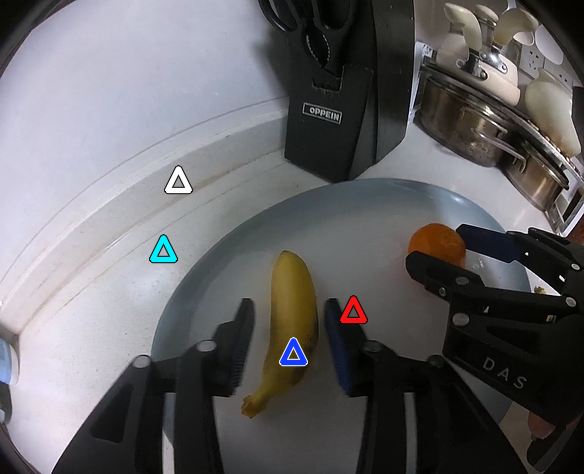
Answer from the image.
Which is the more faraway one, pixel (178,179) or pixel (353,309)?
pixel (178,179)

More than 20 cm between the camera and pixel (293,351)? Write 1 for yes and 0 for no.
0

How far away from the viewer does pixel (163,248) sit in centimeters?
17.6

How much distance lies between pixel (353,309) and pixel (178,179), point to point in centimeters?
19.5

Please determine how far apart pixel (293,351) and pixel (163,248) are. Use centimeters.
14.6

